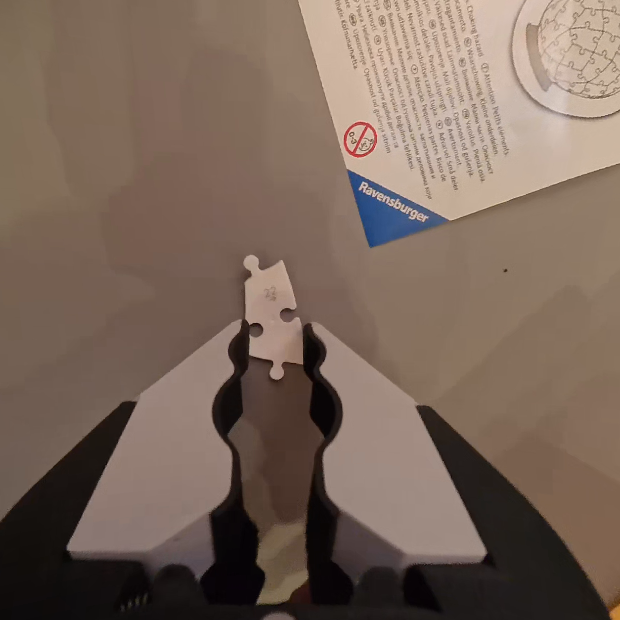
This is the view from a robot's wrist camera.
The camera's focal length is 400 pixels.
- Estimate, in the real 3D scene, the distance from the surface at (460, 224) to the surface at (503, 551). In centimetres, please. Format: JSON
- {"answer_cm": 12.1}
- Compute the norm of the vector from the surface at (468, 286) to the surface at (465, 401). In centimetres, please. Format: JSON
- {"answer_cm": 4.4}
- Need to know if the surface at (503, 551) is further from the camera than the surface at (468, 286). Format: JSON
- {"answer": false}
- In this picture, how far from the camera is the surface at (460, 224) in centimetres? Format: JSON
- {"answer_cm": 15.9}
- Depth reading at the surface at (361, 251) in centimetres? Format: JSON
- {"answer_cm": 15.8}
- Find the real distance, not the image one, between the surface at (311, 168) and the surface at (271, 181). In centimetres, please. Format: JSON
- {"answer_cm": 1.6}
